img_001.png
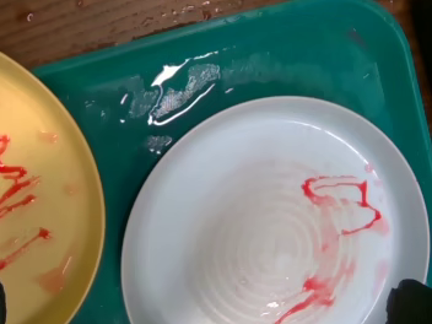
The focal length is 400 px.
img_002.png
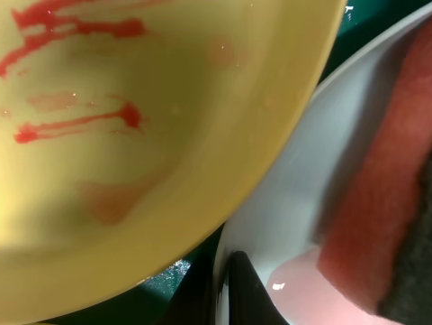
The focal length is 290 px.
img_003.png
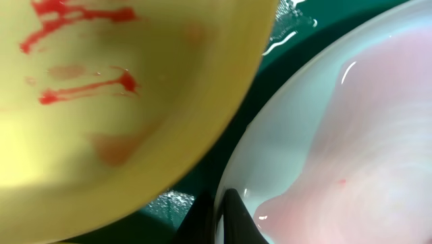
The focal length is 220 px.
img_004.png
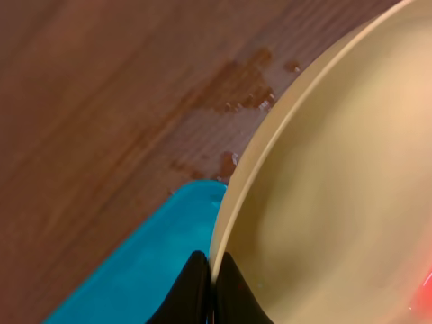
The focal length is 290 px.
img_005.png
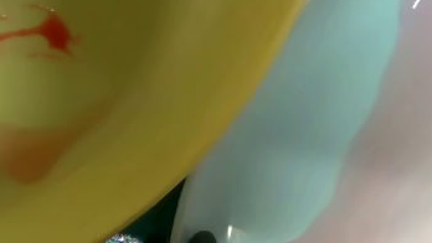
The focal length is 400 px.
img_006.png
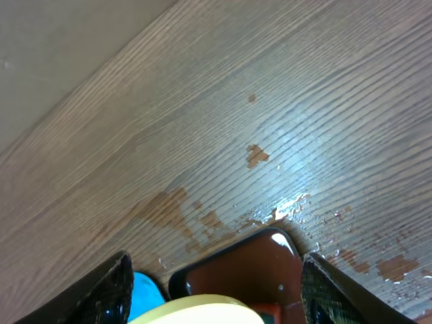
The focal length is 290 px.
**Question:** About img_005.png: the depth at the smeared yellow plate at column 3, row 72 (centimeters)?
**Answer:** The depth is 7.4 centimeters.

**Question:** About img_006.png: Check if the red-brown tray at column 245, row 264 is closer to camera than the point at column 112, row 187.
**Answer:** Yes

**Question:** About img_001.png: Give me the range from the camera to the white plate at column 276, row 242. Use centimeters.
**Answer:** Estimated at 24.6 centimeters.

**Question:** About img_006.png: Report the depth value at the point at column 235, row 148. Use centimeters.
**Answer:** 42.7 centimeters or so.

